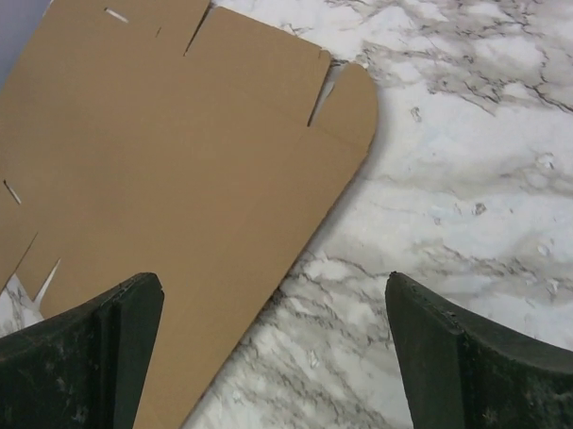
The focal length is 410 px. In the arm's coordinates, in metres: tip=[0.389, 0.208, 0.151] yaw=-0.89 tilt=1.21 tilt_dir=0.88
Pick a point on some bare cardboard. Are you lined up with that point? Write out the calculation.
Bare cardboard: pixel (158, 160)
Going straight down, the gripper lands at: (379, 311)
Error right in the picture: about -0.205 m
Error up in the picture: about 0.153 m
Picture right, in the arm's axes = (cos(yaw), sin(yaw)) = (cos(-0.89), sin(-0.89)) = (0.629, -0.777)
Picture up, in the arm's axes = (-sin(yaw), cos(yaw)) = (0.777, 0.629)
Move = error right * picture right + error up * picture up = -0.205 * (0.629, -0.777) + 0.153 * (0.777, 0.629) = (-0.010, 0.256) m
Goal = tip + move = (0.389, 0.208) + (-0.010, 0.256) = (0.379, 0.464) m
Distance to move = sqrt((-0.010)^2 + 0.256^2) = 0.256 m
Lined up (within 0.02 m)? 0.256 >= 0.02, so no
